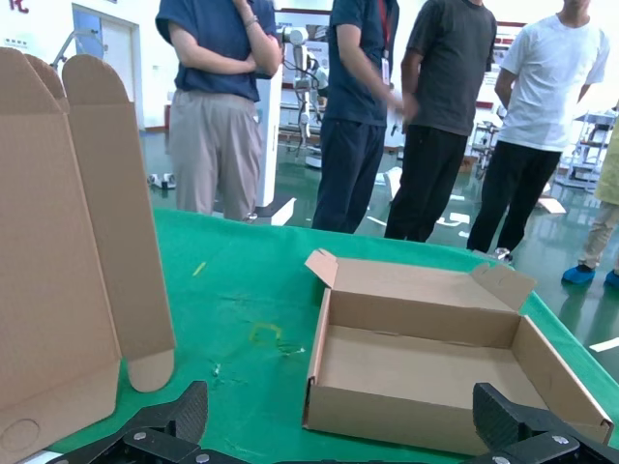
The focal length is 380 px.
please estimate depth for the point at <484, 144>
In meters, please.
Relative to the camera, the point at <484, 144> sits at a depth of 5.095 m.

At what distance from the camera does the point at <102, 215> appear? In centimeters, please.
In camera coordinates, the point at <102, 215> has a depth of 32.6 cm.

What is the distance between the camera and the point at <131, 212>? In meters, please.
The point at <131, 212> lies at roughly 0.337 m from the camera.

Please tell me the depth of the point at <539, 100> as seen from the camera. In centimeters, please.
From the viewpoint of this photo, the point at <539, 100> is 190.7 cm away.

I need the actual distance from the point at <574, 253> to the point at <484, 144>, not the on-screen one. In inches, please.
Straight-line distance, the point at <574, 253> to the point at <484, 144>: 105.6 in.

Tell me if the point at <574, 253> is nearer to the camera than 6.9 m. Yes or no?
Yes.

